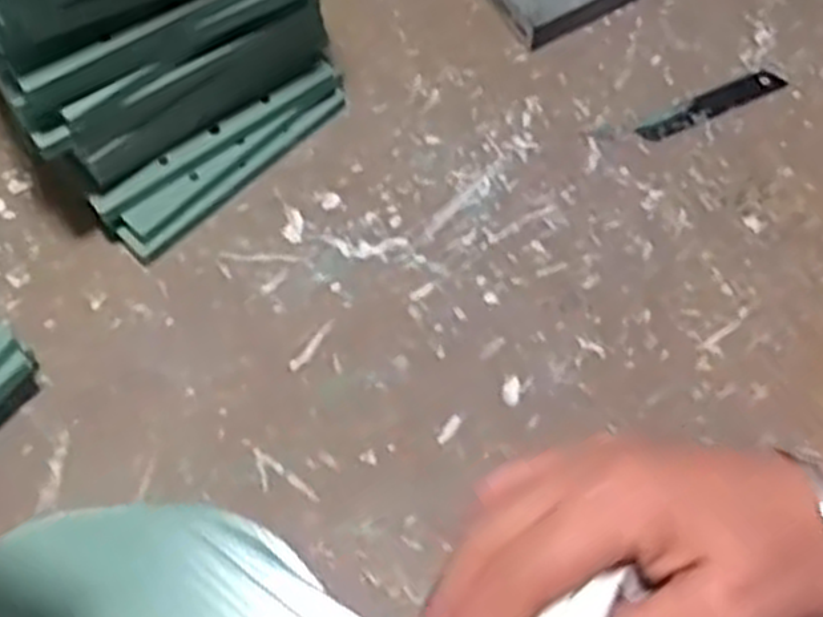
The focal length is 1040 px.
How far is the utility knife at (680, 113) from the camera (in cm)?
61.1
